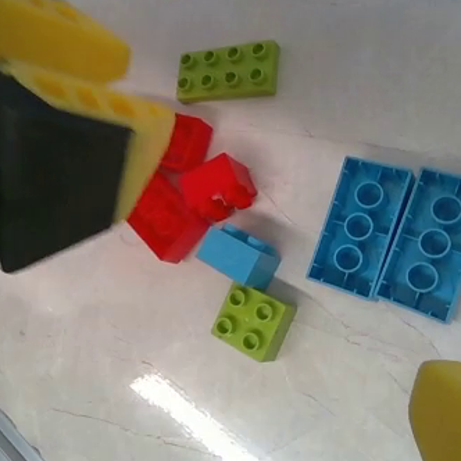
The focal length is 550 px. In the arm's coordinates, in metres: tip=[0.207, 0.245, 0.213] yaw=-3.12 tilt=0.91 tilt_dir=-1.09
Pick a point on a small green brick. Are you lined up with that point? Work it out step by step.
Small green brick: at (243, 70)
Spot straight below the gripper: (372, 375)
Gap right in the picture: about -0.049 m
Gap up in the picture: about 0.174 m
Picture right, in the arm's axes = (cos(yaw), sin(yaw)) = (cos(-3.12), sin(-3.12)) = (-1.000, -0.022)
Picture up, in the arm's axes = (-sin(yaw), cos(yaw)) = (0.022, -1.000)
Move = gap right * picture right + gap up * picture up = -0.049 * (-1.000, -0.022) + 0.174 * (0.022, -1.000) = (0.053, -0.173) m
Goal = tip + move = (0.207, 0.245) + (0.053, -0.173) = (0.260, 0.072) m
Length of the move = sqrt(0.053^2 + (-0.173)^2) = 0.181 m
Lined up (within 0.02 m)? 0.181 >= 0.02, so no
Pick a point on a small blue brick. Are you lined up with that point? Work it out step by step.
Small blue brick: at (243, 257)
Spot straight below the gripper: (372, 375)
Gap right in the picture: about -0.049 m
Gap up in the picture: about 0.057 m
Picture right, in the arm's axes = (cos(yaw), sin(yaw)) = (cos(-3.12), sin(-3.12)) = (-1.000, -0.022)
Picture up, in the arm's axes = (-sin(yaw), cos(yaw)) = (0.022, -1.000)
Move = gap right * picture right + gap up * picture up = -0.049 * (-1.000, -0.022) + 0.057 * (0.022, -1.000) = (0.050, -0.056) m
Goal = tip + move = (0.207, 0.245) + (0.050, -0.056) = (0.257, 0.189) m
Length of the move = sqrt(0.050^2 + (-0.056)^2) = 0.075 m
Lined up (within 0.02 m)? 0.075 >= 0.02, so no
